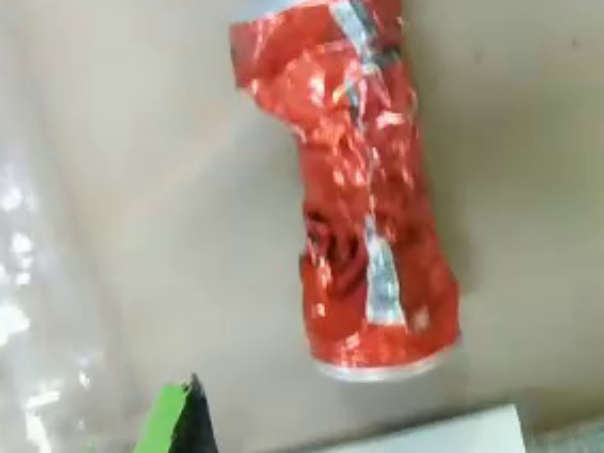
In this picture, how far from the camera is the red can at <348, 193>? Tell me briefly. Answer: Maybe 23.1 cm.
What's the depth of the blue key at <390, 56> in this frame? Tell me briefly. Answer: The camera can't see the blue key from here.
